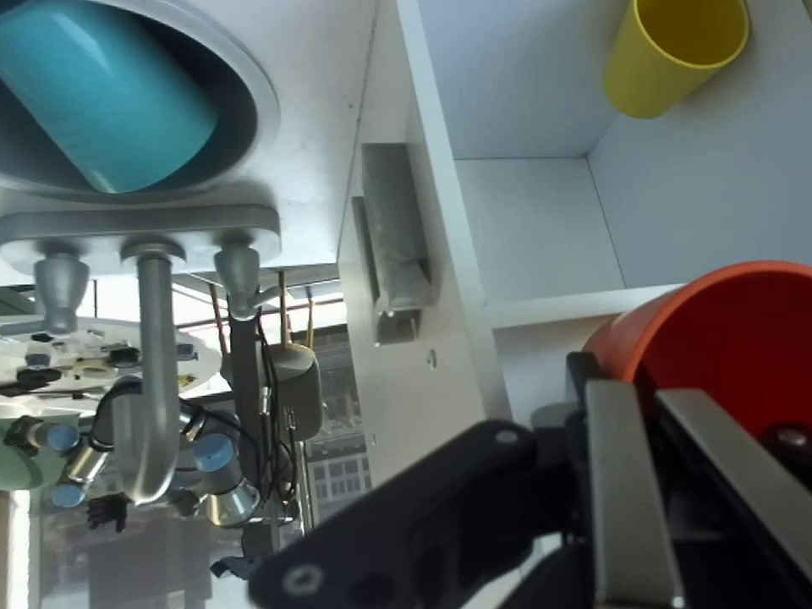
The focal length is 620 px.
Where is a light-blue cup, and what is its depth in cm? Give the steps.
Location: (116, 102)
Edge pixels: (36, 120), (143, 28)
Size in pixels = sqrt((143 - 36)**2 + (120 - 28)**2) = 141 px
Real size ~ 6.5 cm
Depth = focal length * real size / size in pixels = 620 * 6.5 / 141 = 28.6 cm
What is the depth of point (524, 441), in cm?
11.9
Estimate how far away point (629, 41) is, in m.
0.394
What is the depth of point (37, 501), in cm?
381.3
